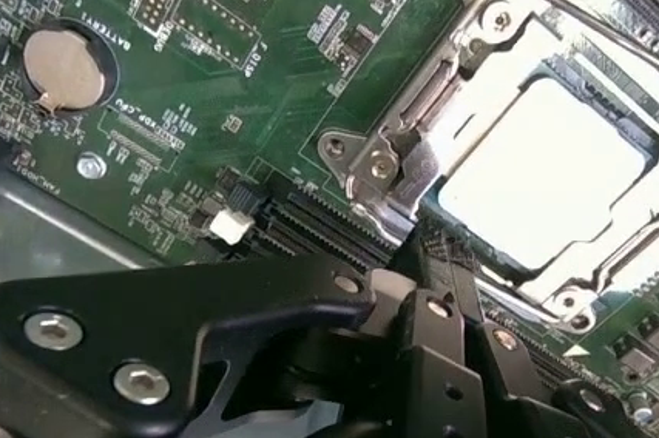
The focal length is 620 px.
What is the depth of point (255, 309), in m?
0.093
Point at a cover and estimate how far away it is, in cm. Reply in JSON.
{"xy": [477, 54], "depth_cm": 14.6}
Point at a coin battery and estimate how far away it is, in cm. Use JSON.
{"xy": [62, 68], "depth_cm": 15.1}
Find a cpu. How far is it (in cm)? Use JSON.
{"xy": [556, 162], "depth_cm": 15.7}
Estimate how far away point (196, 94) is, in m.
0.160
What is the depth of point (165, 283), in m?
0.088
